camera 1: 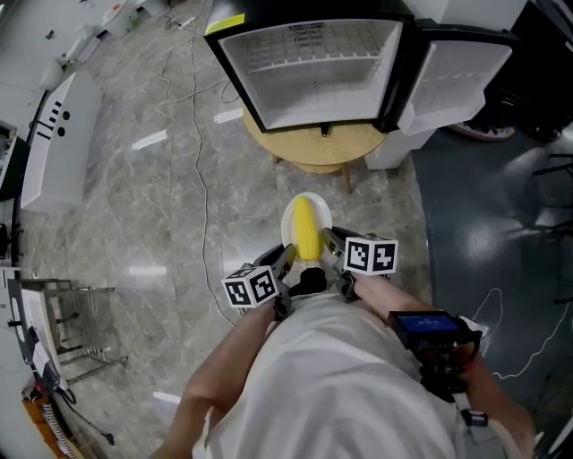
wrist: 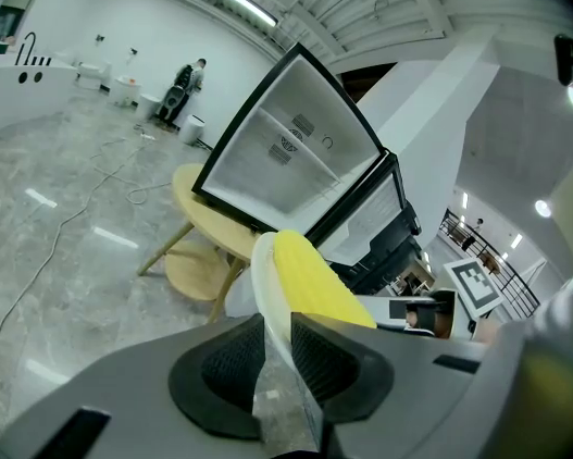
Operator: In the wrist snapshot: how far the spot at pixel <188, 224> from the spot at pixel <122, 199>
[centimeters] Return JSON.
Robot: {"result_cm": 94.3}
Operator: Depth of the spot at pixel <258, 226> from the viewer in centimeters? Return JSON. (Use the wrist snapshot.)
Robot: {"result_cm": 53.0}
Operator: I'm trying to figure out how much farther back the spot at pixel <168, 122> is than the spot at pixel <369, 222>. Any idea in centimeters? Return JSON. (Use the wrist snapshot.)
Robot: {"result_cm": 188.8}
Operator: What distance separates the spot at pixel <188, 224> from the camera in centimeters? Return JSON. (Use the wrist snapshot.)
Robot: {"result_cm": 62.1}
